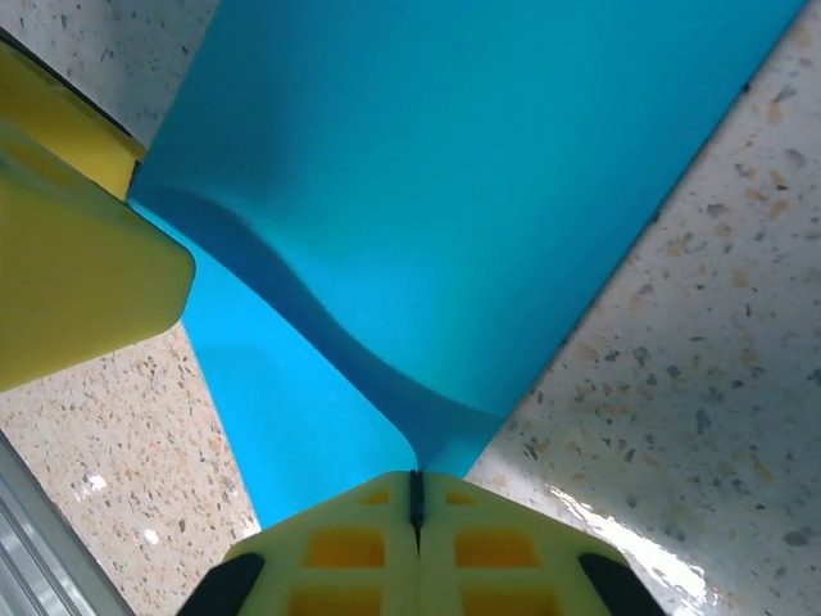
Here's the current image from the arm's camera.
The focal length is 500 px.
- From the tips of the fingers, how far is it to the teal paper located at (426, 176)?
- 6.4 centimeters
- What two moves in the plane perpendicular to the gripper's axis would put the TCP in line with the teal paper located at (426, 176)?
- right by 0.1 centimeters, then up by 5.1 centimeters
